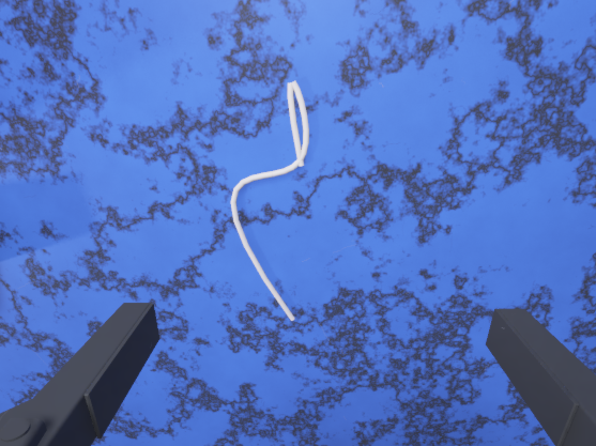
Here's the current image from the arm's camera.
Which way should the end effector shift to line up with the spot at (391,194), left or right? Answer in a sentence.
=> In this image, the spot at (391,194) sits on the gripper's right.
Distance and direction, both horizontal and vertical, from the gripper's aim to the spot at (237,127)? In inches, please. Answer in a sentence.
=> To face the spot at (237,127) head-on, the hand should translate 2.4 in left and 1.5 in up.
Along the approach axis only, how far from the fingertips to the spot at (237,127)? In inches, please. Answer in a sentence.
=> For the fingertips to be even with the spot at (237,127), the arm must advance 8.4 in.
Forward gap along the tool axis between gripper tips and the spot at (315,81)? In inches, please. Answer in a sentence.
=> The approach depth from the fingertips to the spot at (315,81) is about 8.3 in.
